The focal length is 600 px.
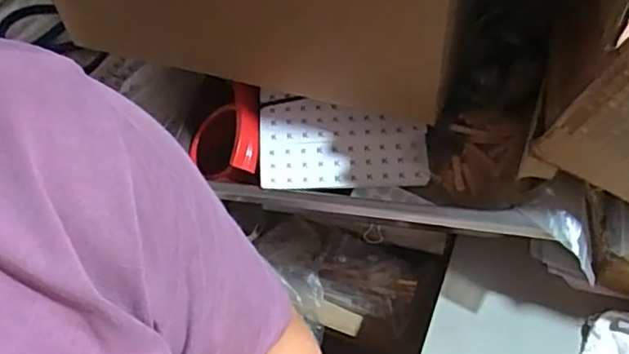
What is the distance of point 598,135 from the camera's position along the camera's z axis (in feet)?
1.112

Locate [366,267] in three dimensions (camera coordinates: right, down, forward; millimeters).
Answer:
(46, 80, 528)

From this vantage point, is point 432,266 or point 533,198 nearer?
point 533,198

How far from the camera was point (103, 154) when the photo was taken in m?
0.202

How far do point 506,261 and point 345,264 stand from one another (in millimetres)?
138

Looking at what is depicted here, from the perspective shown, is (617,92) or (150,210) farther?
(617,92)

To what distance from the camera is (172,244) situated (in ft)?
0.779

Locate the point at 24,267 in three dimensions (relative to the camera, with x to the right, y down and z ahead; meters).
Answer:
(-0.086, 0.027, 0.179)

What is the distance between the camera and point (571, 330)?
434 millimetres

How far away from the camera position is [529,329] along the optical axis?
438 mm

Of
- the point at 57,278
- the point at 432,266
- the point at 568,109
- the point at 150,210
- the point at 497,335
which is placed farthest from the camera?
the point at 432,266

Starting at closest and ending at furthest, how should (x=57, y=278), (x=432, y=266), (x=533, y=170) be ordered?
(x=57, y=278)
(x=533, y=170)
(x=432, y=266)

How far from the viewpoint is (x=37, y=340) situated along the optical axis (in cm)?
19.1

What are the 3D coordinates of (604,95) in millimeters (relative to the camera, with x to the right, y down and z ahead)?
(153, -43, 318)

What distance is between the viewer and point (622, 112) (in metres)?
0.318

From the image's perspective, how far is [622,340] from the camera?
0.422 meters

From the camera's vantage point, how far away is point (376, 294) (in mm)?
518

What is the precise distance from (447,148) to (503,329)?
14.2cm

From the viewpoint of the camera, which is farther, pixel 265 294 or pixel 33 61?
pixel 265 294

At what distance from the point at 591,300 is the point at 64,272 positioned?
0.395 meters

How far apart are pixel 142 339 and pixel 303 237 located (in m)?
0.336

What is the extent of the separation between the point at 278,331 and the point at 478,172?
204 millimetres
